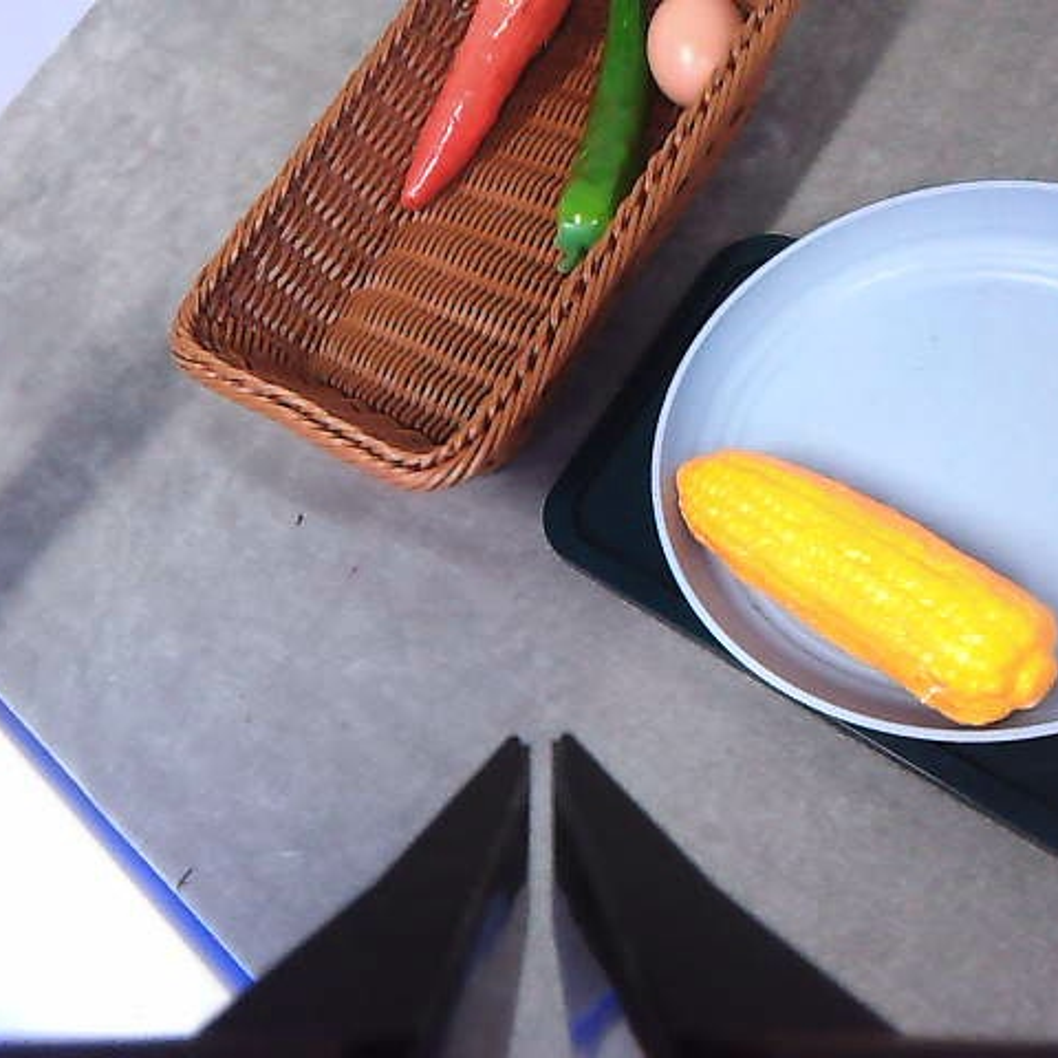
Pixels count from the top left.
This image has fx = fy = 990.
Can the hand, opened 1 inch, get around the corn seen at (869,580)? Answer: nope
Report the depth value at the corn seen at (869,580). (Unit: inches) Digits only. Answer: 11.6
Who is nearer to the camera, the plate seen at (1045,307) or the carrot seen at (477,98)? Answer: plate
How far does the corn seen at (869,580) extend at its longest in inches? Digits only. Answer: 5.2
